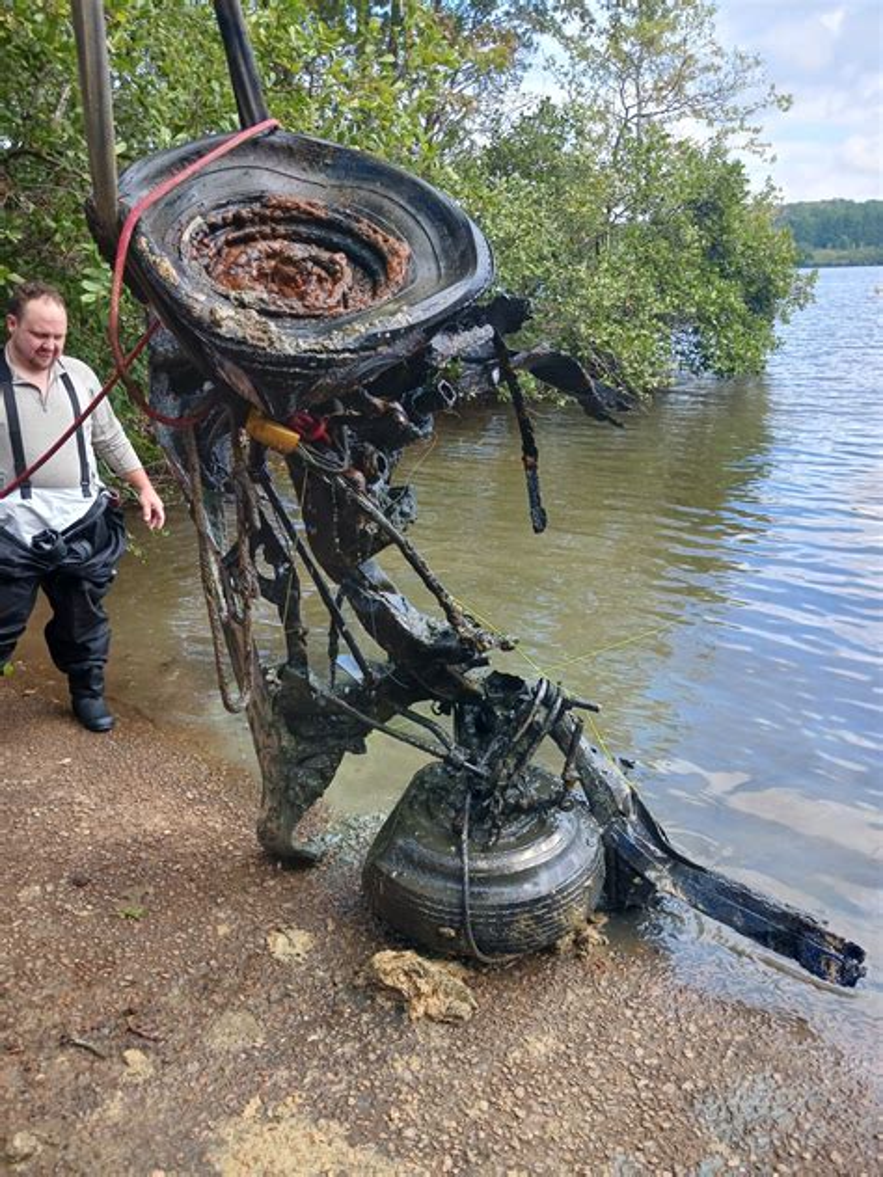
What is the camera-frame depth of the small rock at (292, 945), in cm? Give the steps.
Opposite edges: (266, 944), (314, 944)
Physical span across the view ~ 18.0 cm
Span in pixels = 314 - 266 = 48 px
Focal length ~ 930 px
Distance = focal length * physical span / span in pixels = 930 * 18.0 / 48 = 348.8 cm
